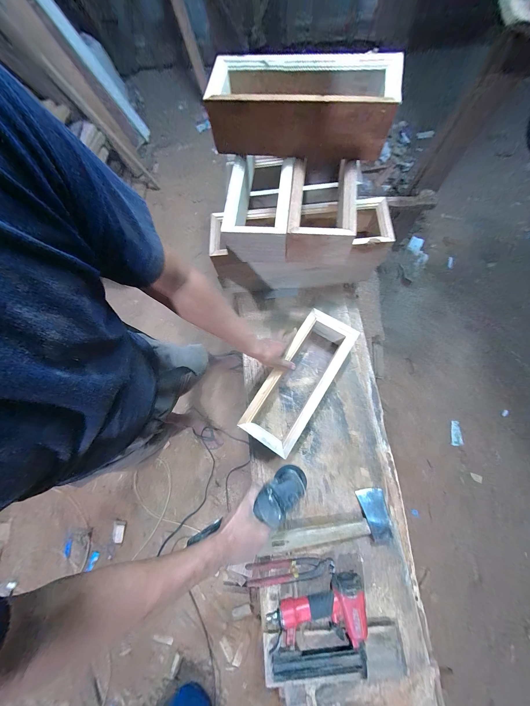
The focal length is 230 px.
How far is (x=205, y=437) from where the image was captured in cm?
128.5

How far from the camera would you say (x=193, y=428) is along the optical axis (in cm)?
128.8

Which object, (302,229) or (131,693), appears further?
(131,693)

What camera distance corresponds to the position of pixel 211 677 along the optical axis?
1117mm

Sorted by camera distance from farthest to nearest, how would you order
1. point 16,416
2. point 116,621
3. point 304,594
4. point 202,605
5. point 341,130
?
point 202,605, point 304,594, point 341,130, point 116,621, point 16,416

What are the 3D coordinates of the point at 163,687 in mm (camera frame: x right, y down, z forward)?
(-508, 1671, 1141)

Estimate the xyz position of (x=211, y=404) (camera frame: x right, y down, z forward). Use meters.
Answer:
(-0.315, 0.301, 1.346)

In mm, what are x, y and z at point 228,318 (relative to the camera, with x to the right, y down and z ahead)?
(-73, -69, 458)

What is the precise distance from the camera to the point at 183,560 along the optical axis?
35.0 centimetres

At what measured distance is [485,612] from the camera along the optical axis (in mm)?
1247

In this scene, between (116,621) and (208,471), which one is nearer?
(116,621)

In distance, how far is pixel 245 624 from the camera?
1146mm

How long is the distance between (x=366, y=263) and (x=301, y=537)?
791mm

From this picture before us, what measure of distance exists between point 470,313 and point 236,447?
186.9cm

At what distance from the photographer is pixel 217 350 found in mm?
1404

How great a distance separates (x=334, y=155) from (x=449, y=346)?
1594mm

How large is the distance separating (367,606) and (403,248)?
2050mm

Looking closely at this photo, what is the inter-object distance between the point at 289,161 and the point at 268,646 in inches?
45.86

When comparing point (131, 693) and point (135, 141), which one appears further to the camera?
point (135, 141)

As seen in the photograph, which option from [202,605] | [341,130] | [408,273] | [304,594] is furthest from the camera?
[408,273]

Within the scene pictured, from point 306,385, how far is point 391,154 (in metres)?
2.191

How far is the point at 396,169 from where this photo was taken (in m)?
1.772

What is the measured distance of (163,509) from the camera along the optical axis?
1253 mm
